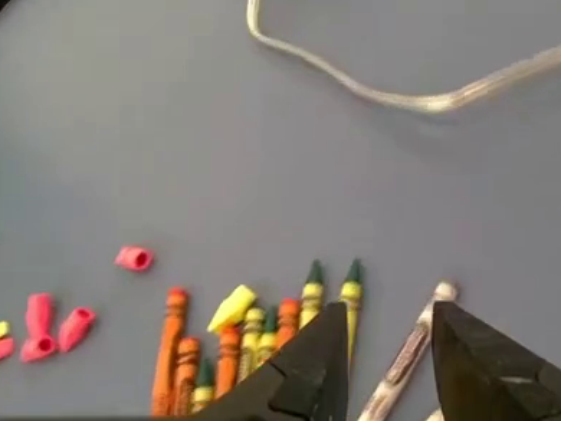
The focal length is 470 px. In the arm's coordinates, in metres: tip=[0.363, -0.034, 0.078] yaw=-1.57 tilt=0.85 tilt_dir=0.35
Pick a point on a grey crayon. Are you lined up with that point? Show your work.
Grey crayon: pixel (394, 378)
Spot straight below the gripper: (456, 378)
Offset right in the picture ~ -0.023 m
Offset up in the picture ~ 0.000 m
Picture right, in the arm's axes = (cos(yaw), sin(yaw)) = (cos(-1.57), sin(-1.57)) = (0.001, -1.000)
Picture up, in the arm's axes = (-sin(yaw), cos(yaw)) = (1.000, 0.001)
Move = offset right * picture right + offset up * picture up = -0.023 * (0.001, -1.000) + 0.000 * (1.000, 0.001) = (0.000, 0.023) m
Target = tip + move = (0.363, -0.034) + (0.000, 0.023) = (0.363, -0.011) m
Distance to move = sqrt(0.000**2 + 0.023**2) = 0.023 m
Lined up (within 0.02 m)? 0.023 >= 0.02, so no
